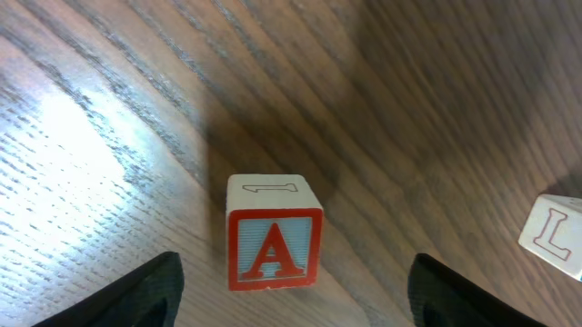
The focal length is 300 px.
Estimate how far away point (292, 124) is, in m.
0.11
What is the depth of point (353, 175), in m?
0.12
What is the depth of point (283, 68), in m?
0.10
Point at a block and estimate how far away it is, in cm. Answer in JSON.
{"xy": [274, 207], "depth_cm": 8.8}
